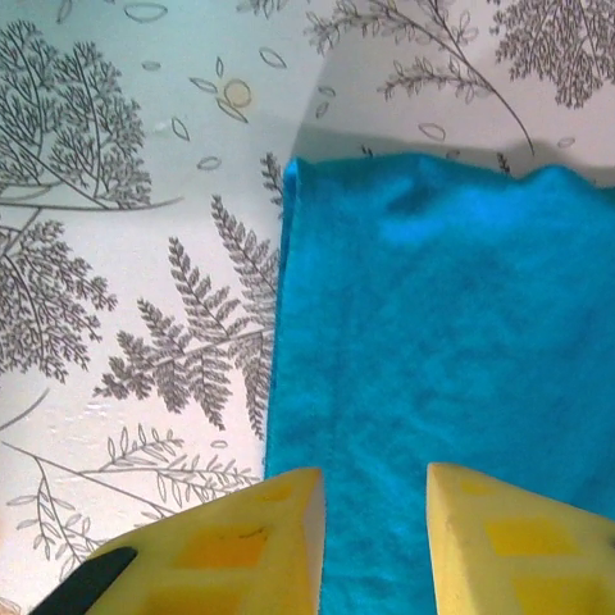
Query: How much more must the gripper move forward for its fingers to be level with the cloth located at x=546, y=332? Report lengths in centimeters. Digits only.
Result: 7.8
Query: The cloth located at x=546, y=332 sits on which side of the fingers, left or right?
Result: right
